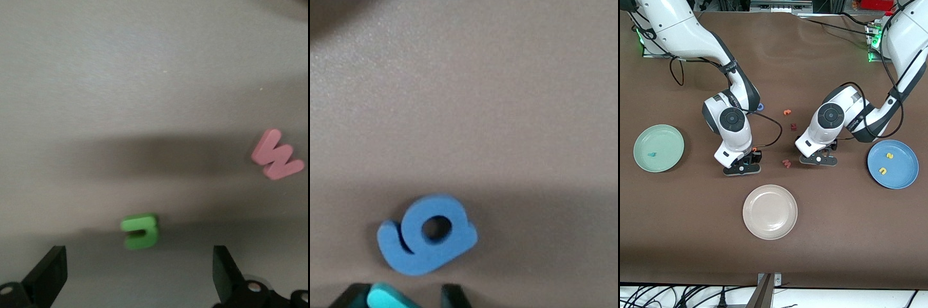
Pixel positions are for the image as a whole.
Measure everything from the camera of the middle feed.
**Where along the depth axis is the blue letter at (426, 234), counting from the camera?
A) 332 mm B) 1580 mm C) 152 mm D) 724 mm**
C

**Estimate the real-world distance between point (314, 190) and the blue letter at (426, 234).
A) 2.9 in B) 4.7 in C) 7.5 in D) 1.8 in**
D

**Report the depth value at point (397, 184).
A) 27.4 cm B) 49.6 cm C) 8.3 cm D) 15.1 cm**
D

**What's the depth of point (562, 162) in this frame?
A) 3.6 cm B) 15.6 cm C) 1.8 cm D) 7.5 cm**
B

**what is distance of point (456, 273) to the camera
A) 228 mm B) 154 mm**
B

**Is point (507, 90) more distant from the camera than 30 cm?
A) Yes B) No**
B

